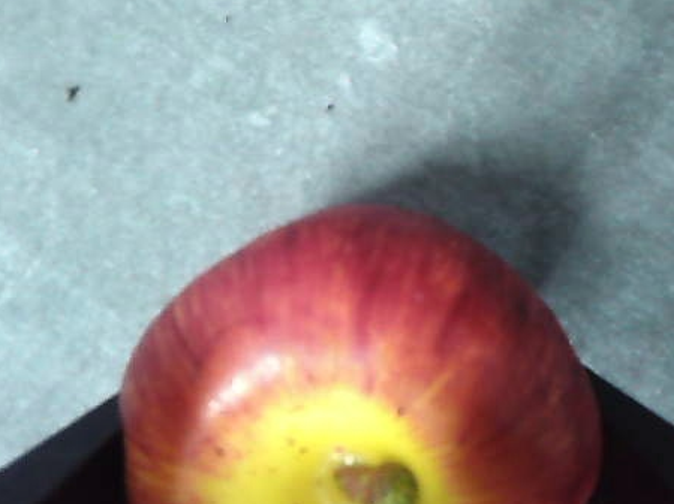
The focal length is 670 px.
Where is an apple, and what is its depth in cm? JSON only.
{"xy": [357, 406], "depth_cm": 8.3}
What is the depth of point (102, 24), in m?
0.15
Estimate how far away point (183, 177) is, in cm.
14.9
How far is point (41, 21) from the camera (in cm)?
15.2
